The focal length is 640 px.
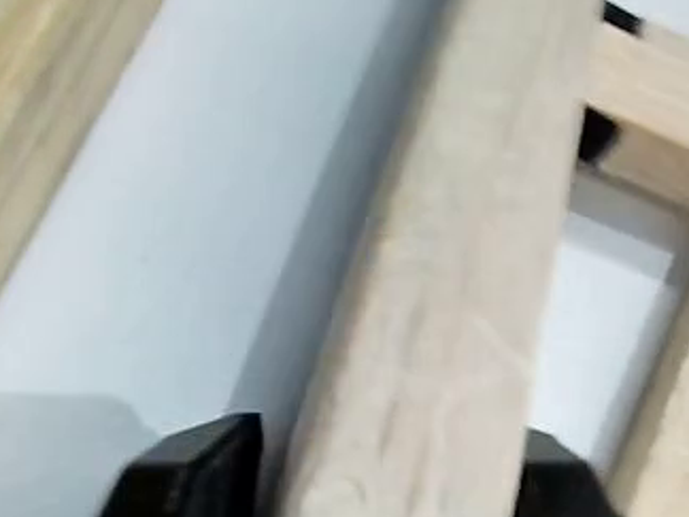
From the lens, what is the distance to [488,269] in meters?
0.08

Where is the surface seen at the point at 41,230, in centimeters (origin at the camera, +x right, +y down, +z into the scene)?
(-4.9, -0.4, 11.1)

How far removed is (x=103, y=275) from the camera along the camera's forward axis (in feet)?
0.35

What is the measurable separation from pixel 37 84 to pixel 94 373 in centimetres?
4.4

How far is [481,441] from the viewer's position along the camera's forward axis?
0.216 ft

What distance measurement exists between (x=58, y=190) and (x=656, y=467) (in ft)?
0.35

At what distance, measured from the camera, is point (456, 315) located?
0.07 metres

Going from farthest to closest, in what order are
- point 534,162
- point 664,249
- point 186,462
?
1. point 664,249
2. point 534,162
3. point 186,462

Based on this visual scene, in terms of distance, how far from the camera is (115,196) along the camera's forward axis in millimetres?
116

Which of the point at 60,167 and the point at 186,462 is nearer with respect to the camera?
the point at 186,462

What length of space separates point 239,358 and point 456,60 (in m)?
0.06

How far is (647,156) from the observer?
0.12 m

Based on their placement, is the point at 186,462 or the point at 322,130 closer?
the point at 186,462

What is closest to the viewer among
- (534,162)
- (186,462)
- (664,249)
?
(186,462)

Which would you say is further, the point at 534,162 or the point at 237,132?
the point at 237,132

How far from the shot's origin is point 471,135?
0.306ft

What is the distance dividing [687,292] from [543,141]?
0.04 metres

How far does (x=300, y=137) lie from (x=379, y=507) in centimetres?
8.1

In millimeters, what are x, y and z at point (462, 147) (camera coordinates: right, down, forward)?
(16, -15, 92)

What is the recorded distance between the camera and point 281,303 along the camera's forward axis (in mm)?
107

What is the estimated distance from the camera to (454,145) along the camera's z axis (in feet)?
0.30

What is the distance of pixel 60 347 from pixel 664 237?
0.348 ft

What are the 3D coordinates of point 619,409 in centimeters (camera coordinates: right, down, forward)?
(4.5, 2.4, 10.0)
